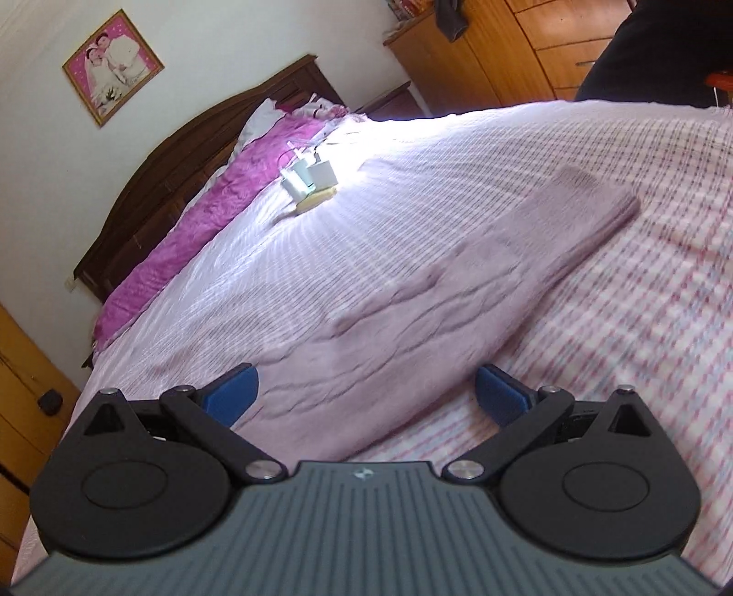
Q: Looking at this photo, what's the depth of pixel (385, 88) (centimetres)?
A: Approx. 198.4 cm
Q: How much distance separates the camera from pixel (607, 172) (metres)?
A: Approx. 0.176 m
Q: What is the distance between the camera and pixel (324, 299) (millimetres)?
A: Approx. 284 mm
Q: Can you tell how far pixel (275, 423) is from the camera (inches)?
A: Approx. 7.4 in
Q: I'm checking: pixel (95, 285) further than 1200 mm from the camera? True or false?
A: True
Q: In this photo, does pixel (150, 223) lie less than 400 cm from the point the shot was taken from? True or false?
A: True
